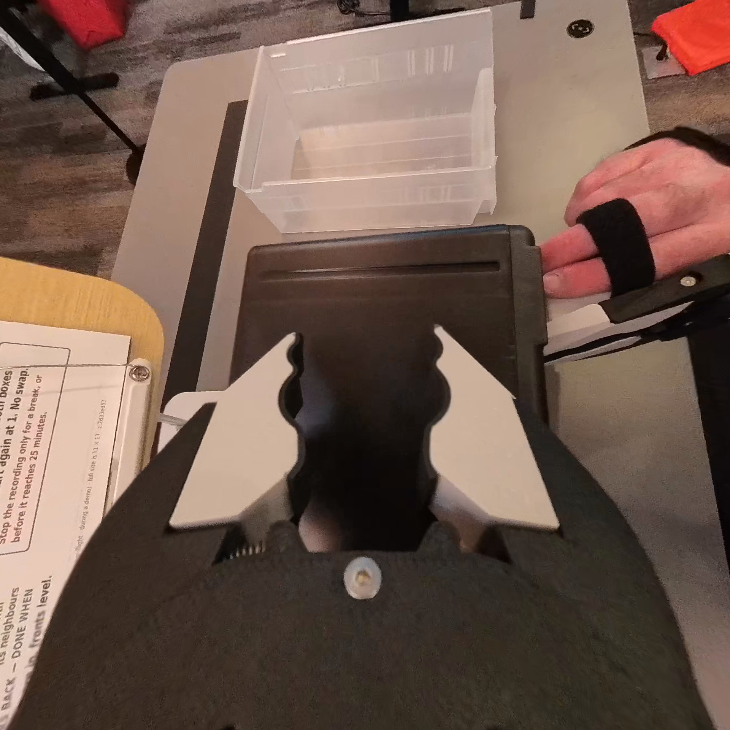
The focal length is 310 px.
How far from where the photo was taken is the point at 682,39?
1.122m

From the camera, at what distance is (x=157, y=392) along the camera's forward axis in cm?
24.2

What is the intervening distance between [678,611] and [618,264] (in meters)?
0.332

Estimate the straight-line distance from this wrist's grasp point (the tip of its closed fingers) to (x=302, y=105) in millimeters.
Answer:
474

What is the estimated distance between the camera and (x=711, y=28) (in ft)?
3.545

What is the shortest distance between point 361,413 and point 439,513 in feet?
0.264

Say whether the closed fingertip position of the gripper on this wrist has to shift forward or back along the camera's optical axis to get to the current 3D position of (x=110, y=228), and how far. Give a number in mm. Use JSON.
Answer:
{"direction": "forward", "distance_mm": 1290}

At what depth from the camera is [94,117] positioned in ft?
5.425

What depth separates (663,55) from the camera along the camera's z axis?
3.790 ft

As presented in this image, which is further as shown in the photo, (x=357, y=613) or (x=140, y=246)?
(x=140, y=246)

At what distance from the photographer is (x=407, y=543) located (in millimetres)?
133

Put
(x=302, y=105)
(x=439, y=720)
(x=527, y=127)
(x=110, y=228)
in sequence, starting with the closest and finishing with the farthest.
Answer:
(x=439, y=720) < (x=527, y=127) < (x=302, y=105) < (x=110, y=228)

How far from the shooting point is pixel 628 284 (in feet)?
0.556

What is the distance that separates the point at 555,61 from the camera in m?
0.432

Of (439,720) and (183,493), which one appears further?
(183,493)

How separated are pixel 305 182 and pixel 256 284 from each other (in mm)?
215

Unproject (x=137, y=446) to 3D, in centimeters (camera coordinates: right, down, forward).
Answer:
(-15.6, 5.6, 21.0)

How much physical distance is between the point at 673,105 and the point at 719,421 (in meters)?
1.502

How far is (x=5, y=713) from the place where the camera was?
0.165 metres

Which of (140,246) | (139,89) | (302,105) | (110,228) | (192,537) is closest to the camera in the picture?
(192,537)

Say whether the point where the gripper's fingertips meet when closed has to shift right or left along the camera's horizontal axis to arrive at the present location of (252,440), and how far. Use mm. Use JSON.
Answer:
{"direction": "left", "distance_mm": 29}

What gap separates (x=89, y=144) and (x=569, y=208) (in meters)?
2.369

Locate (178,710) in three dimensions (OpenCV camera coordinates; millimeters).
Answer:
(-23, 42, 37)

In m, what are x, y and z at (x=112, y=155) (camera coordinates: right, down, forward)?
(-1.286, -1.067, 1.559)

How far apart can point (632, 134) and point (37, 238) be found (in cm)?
227.2

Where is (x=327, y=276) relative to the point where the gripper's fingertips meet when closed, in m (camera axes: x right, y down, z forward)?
(-0.021, -0.033, 0.018)

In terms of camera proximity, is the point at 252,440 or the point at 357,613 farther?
the point at 252,440
